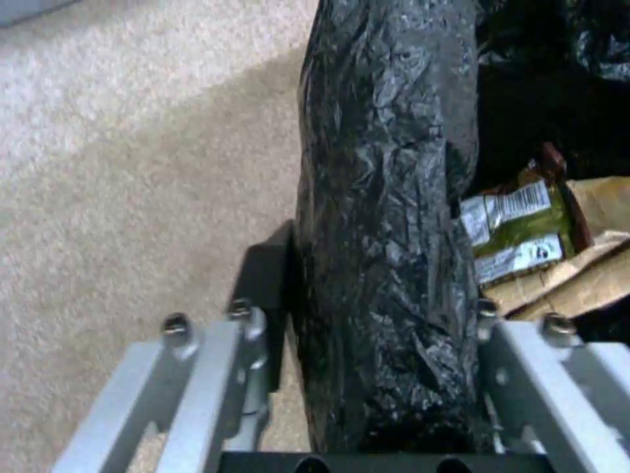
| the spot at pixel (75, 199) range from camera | 293 mm. |
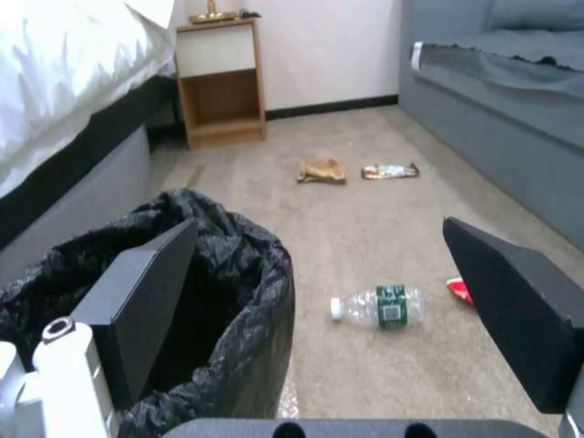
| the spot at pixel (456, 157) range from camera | 1191 mm. |
